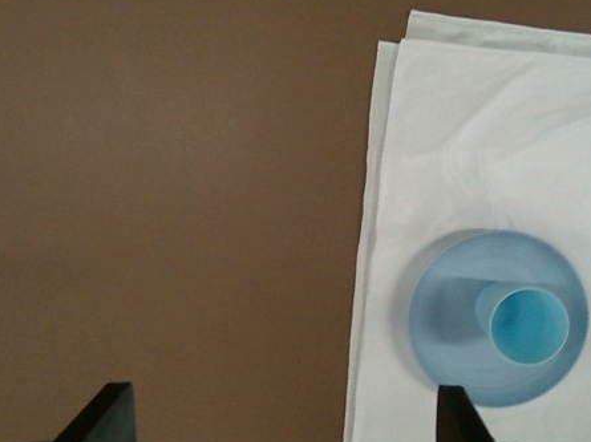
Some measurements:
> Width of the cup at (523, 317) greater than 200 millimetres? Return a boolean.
false
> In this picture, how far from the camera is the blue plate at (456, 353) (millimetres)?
573
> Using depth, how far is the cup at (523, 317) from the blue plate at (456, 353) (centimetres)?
8.5
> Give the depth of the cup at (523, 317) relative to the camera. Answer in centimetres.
54.0
